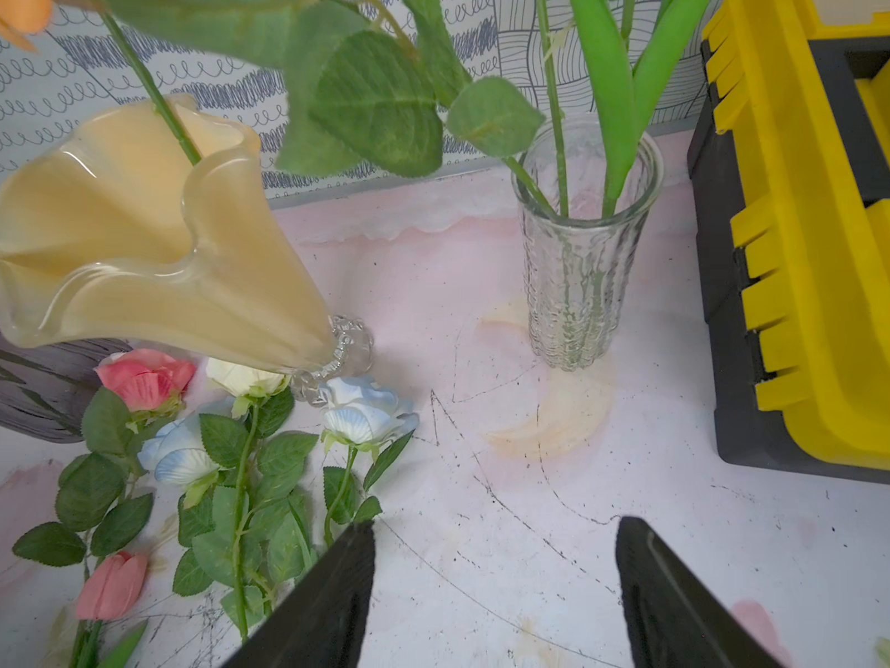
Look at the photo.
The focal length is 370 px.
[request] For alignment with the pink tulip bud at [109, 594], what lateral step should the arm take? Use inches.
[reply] Left by 12.1 inches.
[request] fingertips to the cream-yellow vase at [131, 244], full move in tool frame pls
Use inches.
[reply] Left by 9.2 inches, up by 1.0 inches, forward by 6.7 inches.
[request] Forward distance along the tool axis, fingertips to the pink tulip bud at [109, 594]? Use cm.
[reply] Approximately 11.3 centimetres.
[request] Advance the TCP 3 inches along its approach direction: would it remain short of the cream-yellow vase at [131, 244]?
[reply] Yes.
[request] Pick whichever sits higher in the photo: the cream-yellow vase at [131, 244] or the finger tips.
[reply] The cream-yellow vase at [131, 244].
